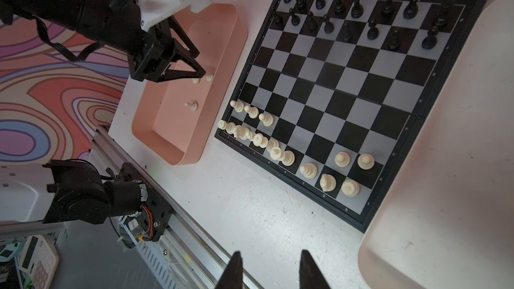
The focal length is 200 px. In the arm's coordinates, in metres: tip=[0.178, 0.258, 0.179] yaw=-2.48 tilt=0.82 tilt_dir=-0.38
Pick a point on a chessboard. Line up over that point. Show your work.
Chessboard: pixel (355, 52)
Going straight down, the gripper lands at: (331, 221)
Offset right in the picture: about 0.046 m
Offset up in the picture: about 0.186 m
Picture right, in the arm's axes = (cos(yaw), sin(yaw)) = (cos(-2.48), sin(-2.48)) = (-0.789, -0.614)
Picture up, in the arm's axes = (-sin(yaw), cos(yaw)) = (0.614, -0.789)
Move = offset right * picture right + offset up * picture up = 0.046 * (-0.789, -0.614) + 0.186 * (0.614, -0.789) = (0.078, -0.175) m
Goal = tip + move = (0.178, 0.258) + (0.078, -0.175) = (0.256, 0.083) m
Length of the move = sqrt(0.078^2 + (-0.175)^2) = 0.192 m
Lined up already (within 0.02 m)? 0.192 >= 0.02, so no
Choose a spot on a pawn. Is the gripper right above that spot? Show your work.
Pawn: pixel (374, 31)
Going straight down, the gripper lands at: (331, 221)
Offset right in the picture: about 0.069 m
Offset up in the picture: about 0.199 m
Picture right, in the arm's axes = (cos(yaw), sin(yaw)) = (cos(-2.48), sin(-2.48)) = (-0.789, -0.614)
Picture up, in the arm's axes = (-sin(yaw), cos(yaw)) = (0.614, -0.789)
Move = offset right * picture right + offset up * picture up = 0.069 * (-0.789, -0.614) + 0.199 * (0.614, -0.789) = (0.068, -0.199) m
Goal = tip + move = (0.178, 0.258) + (0.068, -0.199) = (0.246, 0.059) m
Length of the move = sqrt(0.068^2 + (-0.199)^2) = 0.210 m
Lined up (within 0.02 m)? 0.210 >= 0.02, so no
